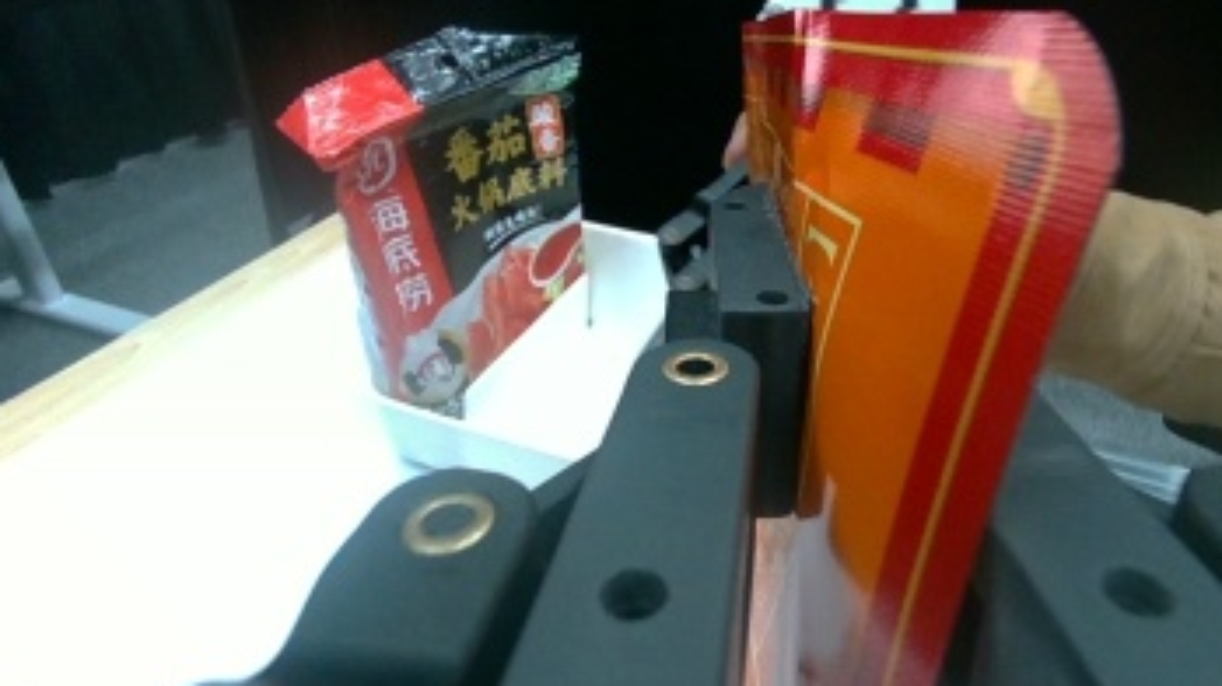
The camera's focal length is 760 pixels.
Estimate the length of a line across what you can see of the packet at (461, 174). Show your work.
Physical span ≈ 15.8 cm
Edge pixels: (413, 44), (520, 333)
Span in the image = √((520 − 413)² + (333 − 44)²) = 308 px
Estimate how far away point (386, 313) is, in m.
0.357
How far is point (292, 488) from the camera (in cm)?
38.7
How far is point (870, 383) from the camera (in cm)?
7.1
